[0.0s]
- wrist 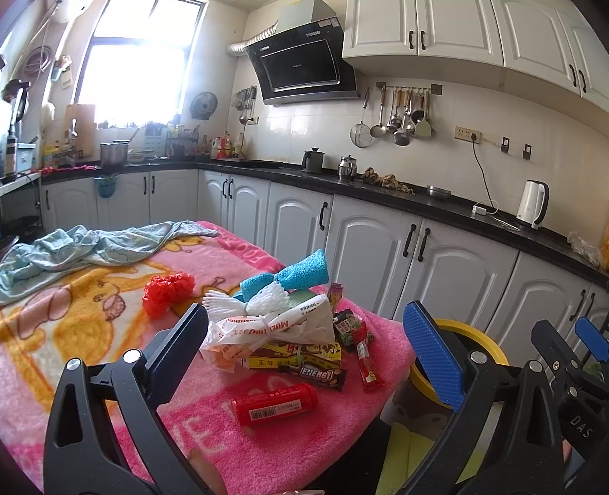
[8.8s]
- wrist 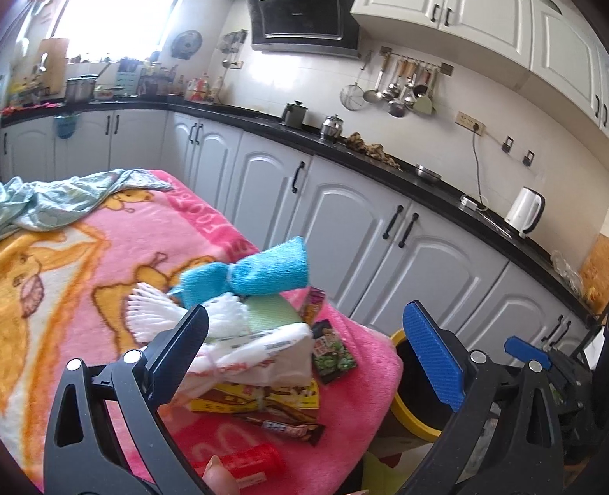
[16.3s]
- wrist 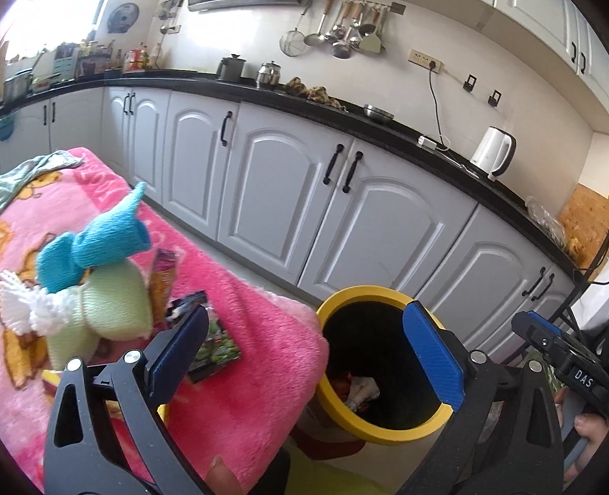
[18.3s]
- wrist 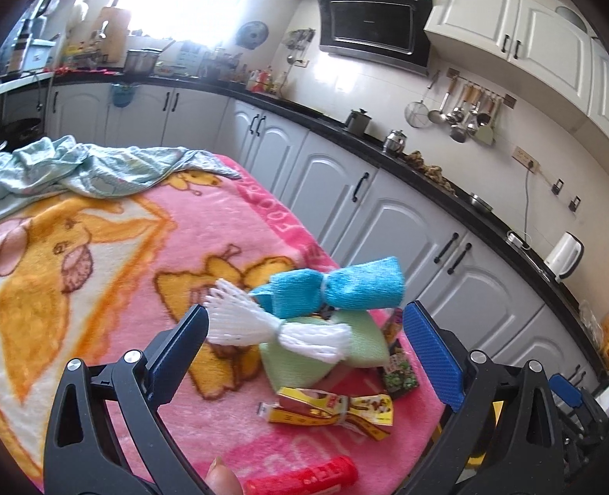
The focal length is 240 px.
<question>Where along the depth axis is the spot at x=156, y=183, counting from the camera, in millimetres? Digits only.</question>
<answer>393</answer>
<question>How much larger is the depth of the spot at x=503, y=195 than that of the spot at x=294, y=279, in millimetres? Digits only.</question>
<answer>655</answer>
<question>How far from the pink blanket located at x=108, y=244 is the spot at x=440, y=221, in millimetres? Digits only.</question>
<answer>859</answer>
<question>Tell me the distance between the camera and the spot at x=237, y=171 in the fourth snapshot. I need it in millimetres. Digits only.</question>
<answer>582</answer>
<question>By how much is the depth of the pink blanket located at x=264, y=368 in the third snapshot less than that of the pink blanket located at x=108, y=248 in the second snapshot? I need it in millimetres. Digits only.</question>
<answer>98</answer>
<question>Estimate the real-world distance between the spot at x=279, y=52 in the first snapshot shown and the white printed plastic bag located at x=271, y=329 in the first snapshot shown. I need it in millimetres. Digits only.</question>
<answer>1861</answer>
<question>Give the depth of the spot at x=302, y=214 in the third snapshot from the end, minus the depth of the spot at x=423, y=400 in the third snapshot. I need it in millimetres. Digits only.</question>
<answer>631</answer>
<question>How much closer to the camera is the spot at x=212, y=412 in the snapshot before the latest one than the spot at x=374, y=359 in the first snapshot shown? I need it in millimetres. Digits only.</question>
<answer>169</answer>
